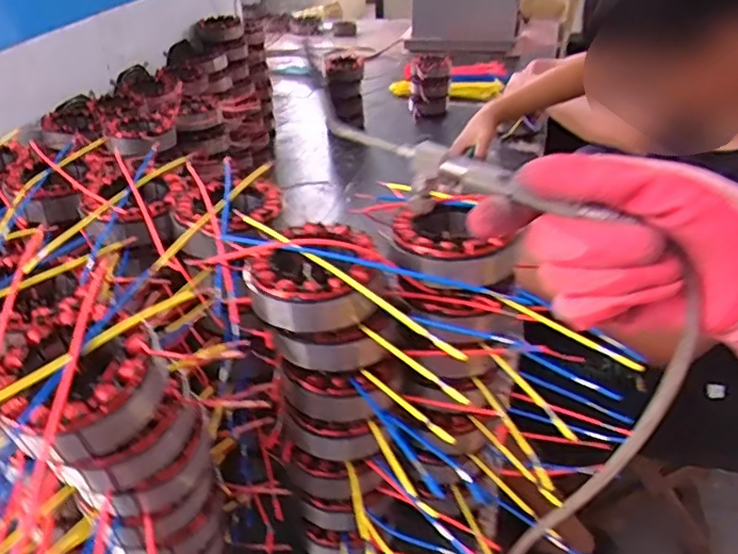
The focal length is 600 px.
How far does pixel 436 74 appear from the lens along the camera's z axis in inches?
49.58

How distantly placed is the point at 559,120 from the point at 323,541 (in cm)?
88.6

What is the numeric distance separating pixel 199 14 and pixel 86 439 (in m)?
1.056

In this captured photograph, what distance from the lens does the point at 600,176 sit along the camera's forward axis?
269 mm

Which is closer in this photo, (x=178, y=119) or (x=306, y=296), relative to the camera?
(x=306, y=296)

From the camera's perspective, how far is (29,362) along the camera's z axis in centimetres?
31.9

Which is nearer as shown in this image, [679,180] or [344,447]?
[679,180]

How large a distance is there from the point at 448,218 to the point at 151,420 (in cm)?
24.9

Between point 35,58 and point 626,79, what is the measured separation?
778 millimetres

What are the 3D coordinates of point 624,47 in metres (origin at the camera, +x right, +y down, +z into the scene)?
(0.304, -0.275, 0.752)

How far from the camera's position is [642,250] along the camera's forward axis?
257mm

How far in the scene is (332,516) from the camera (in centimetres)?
45.6

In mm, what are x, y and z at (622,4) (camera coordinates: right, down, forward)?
(270, -292, 673)

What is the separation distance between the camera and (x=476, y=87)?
1.331 meters

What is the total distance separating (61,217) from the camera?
49.6 cm

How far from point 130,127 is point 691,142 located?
74.6cm

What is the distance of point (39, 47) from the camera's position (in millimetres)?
782

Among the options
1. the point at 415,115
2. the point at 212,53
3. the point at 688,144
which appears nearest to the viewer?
the point at 688,144

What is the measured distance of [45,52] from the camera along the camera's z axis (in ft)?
2.596

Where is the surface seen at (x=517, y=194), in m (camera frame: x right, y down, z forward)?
(0.067, -0.038, 0.284)

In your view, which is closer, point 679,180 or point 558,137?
point 679,180

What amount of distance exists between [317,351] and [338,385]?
31 millimetres

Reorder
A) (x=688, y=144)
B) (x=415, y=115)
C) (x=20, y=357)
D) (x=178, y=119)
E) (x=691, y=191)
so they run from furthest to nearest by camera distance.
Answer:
(x=415, y=115)
(x=688, y=144)
(x=178, y=119)
(x=20, y=357)
(x=691, y=191)
